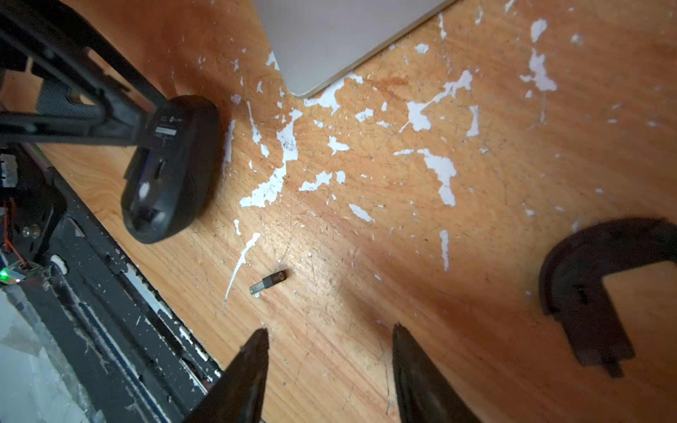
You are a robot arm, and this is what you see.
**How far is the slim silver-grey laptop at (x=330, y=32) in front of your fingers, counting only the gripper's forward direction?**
Roughly 0.10 m ahead of the tips.

